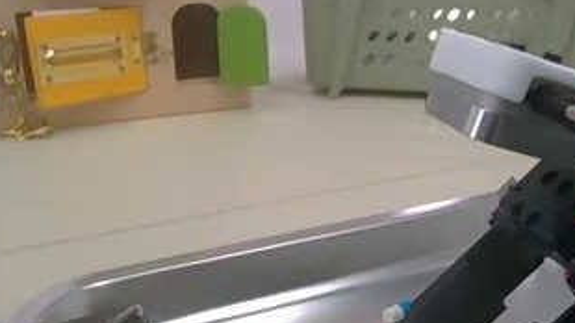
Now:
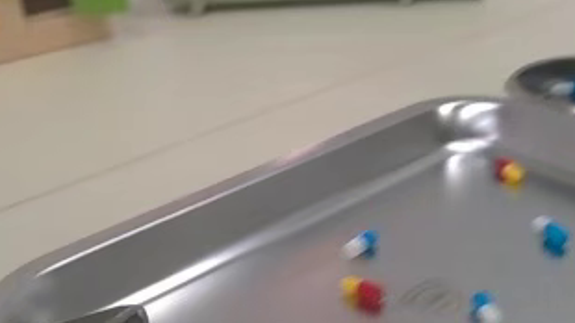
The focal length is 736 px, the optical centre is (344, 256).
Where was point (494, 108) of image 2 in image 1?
hidden
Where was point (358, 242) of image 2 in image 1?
[398, 309]
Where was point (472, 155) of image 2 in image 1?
hidden
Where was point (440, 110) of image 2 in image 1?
hidden
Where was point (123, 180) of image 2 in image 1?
[207, 225]
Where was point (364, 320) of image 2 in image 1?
out of view
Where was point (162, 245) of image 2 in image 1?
[211, 281]
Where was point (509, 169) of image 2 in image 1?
hidden
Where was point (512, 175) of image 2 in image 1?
out of view
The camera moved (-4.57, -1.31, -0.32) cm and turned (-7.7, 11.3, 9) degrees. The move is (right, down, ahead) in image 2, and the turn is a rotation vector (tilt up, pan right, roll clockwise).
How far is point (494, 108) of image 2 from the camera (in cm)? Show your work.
In image 1: hidden, so can't triangulate
Depth by eye ≈ 40.6 cm
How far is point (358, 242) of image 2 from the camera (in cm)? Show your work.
In image 1: (398, 309)
Lens distortion: small
With the camera's turn undone = (398, 309) rotated by (7.7, -11.3, -9) degrees = (253, 212)
Shift in x = 253 - 358 = -105 px
Pixels from centre = 253 - 344 = -91 px
Depth = (focal length · move right - pixels from centre · move ahead) / shift = (736 · (-4.57) - (-91) · (-0.32)) / (-105) = (-3363.52 - 29.12) / (-105) = -3392.64 / (-105) = 32.3 cm
